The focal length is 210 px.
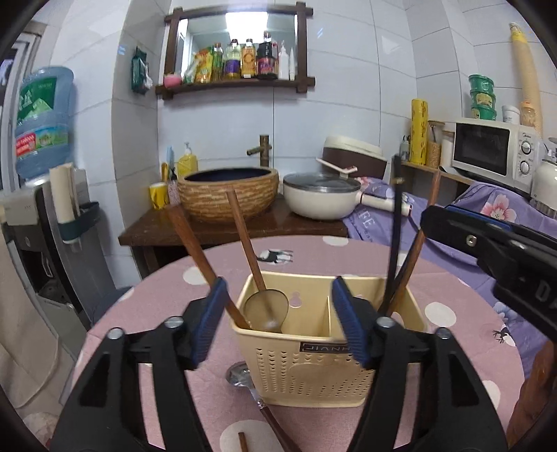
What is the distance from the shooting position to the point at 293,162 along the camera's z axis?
105.3 centimetres

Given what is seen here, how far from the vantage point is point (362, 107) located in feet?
3.200

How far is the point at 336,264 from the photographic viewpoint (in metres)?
0.480

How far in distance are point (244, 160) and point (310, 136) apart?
0.356 metres

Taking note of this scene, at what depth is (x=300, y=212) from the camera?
72.3 centimetres

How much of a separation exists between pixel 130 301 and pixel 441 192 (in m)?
1.339

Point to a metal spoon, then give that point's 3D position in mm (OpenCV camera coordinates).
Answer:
[244, 377], at (-41, 186, 209)

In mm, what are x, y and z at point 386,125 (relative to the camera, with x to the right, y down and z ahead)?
(621, -568, 1023)

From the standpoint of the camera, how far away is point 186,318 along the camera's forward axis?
7.9 cm

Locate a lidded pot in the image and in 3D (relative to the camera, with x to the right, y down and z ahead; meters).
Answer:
[320,196], at (0.132, -0.086, 0.658)

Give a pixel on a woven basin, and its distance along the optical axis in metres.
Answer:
[228,195], 0.181 metres

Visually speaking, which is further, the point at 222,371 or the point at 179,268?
the point at 179,268

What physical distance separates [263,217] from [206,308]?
669 mm

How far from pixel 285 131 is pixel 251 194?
0.504m

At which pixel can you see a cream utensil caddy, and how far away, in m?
(313, 362), 0.134 m

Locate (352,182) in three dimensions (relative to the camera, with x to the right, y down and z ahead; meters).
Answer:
(0.266, -0.151, 0.725)

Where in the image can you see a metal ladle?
(266,309)

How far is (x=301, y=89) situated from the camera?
883 mm

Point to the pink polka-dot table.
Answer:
[463,299]

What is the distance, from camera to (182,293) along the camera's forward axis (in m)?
0.373

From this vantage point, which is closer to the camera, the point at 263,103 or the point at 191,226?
the point at 191,226

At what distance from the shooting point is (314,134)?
1.010 meters

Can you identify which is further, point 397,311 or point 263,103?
point 263,103
